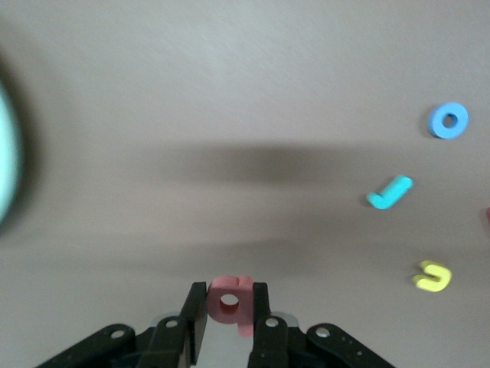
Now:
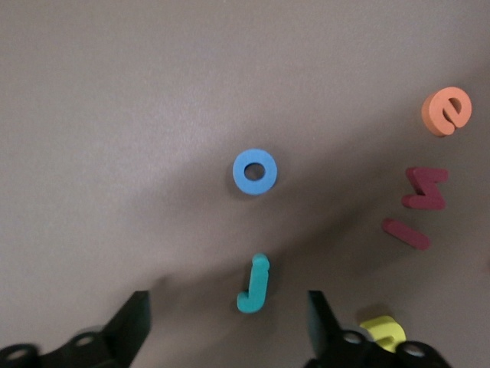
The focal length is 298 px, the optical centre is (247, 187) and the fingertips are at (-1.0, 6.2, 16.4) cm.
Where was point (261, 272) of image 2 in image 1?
[400, 186]
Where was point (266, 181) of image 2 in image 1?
[454, 130]
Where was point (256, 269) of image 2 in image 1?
[397, 183]
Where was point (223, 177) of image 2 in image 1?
[419, 115]
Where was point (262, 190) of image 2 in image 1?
[448, 136]
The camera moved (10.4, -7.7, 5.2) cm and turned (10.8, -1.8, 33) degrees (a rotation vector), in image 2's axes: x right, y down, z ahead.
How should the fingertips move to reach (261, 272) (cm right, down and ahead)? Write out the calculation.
Same point in image 1: (400, 186)
Lens distortion: small
Corrected for the turn = (400, 186) rotated by (-10.8, 1.8, -33) degrees = (400, 153)
Parallax in x = 400 - 261 = 139 px
Pixels from centre = 400 - 247 = 153 px
Depth = (focal length * move right - pixels from centre * move ahead) / parallax = (298 * 10.4 - 153 * 5.2) / 139 = (3099.2 - 795.6) / 139 = 2303.6 / 139 = 16.6 cm
Right of the camera = (x - centre x) * depth / focal length = (261 - 247) * 16.6 / 298 = 0.8 cm
Down from the camera = (y - centre y) * depth / focal length = (272 - 187) * 16.6 / 298 = 4.7 cm
Offset = (right, down, depth) - fingertips = (0.8, 4.7, 16.6) - (-1.0, 6.2, 16.4) = (1.8, -1.5, 0.2) cm
Between the fingers? maybe
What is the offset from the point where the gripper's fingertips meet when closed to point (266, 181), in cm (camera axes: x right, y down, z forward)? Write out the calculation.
Same point in image 1: (454, 130)
Lens distortion: small
Corrected for the turn = (454, 130) rotated by (-10.8, 1.8, -33) degrees = (409, 81)
Parallax in x = 409 - 266 = 143 px
Pixels from centre = 409 - 247 = 162 px
Depth = (focal length * move right - pixels from centre * move ahead) / parallax = (298 * 10.4 - 162 * 5.2) / 143 = (3099.2 - 842.4) / 143 = 2256.8 / 143 = 15.8 cm
Right of the camera = (x - centre x) * depth / focal length = (266 - 247) * 15.8 / 298 = 1.0 cm
Down from the camera = (y - centre y) * depth / focal length = (181 - 187) * 15.8 / 298 = -0.3 cm
Offset = (right, down, depth) - fingertips = (1.0, -0.3, 15.8) - (-1.0, 6.2, 16.4) = (2.0, -6.5, -0.6) cm
Between the fingers? no
